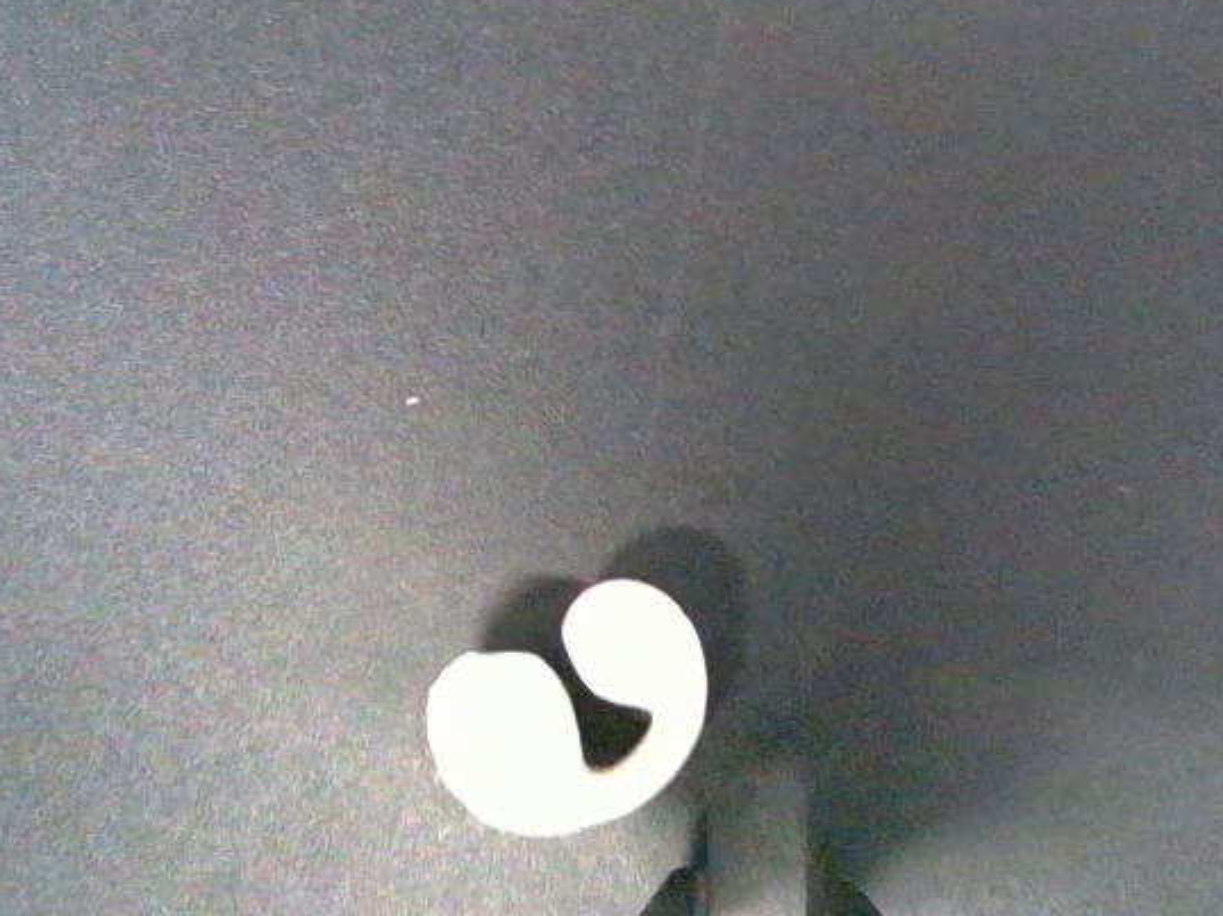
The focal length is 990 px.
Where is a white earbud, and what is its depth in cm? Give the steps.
Pixel: (503, 728)
Opposite edges: (449, 785), (700, 652)
Size in pixels = √((700 − 449)² + (785 − 652)²) = 284 px
Actual size ≈ 3.1 cm
Distance = focal length × actual size / size in pixels = 990 × 3.1 / 284 = 10.8 cm
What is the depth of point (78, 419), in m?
0.11
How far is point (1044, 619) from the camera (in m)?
0.11
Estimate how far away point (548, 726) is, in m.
0.11
